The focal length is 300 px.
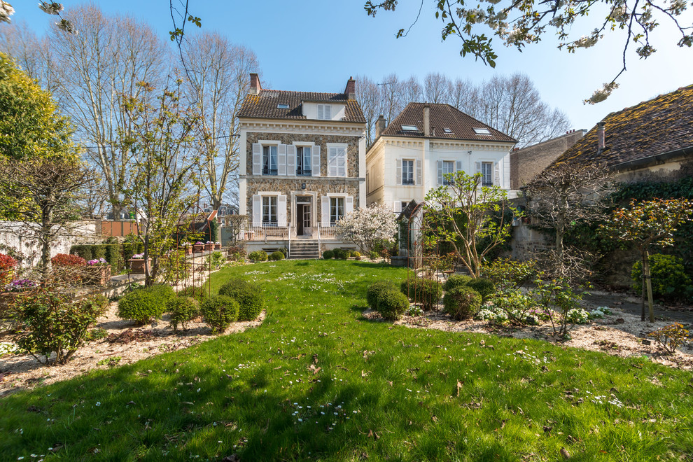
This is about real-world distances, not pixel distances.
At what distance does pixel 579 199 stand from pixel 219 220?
815 inches

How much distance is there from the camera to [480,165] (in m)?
20.9

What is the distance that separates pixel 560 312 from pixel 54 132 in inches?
565

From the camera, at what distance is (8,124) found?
26.4 feet

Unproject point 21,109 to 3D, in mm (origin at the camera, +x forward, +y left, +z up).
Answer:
(8445, 9132, 3411)

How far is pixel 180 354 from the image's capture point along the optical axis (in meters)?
3.88

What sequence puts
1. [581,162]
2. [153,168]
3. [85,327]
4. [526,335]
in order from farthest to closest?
[581,162]
[153,168]
[526,335]
[85,327]

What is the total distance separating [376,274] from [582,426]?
754cm

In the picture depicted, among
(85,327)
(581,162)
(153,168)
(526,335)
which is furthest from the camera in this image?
(581,162)

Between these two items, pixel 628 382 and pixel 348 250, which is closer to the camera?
pixel 628 382

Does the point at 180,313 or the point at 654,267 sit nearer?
the point at 180,313

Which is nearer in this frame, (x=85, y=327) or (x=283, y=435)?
(x=283, y=435)

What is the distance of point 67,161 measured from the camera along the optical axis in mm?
6301

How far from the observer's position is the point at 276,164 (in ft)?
61.5

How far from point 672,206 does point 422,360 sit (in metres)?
4.84

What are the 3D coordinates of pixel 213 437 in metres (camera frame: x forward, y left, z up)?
(2.22, 0.98, -1.52)

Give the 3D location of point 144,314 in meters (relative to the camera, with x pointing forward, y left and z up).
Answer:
(4.93, 3.31, -1.37)

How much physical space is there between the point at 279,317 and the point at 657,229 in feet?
21.0

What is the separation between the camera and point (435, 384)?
117 inches

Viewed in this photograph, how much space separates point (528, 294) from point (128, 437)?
5639 millimetres

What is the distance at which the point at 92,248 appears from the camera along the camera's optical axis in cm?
985

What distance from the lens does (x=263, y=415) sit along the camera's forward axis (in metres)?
2.48

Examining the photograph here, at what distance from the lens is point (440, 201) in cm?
707
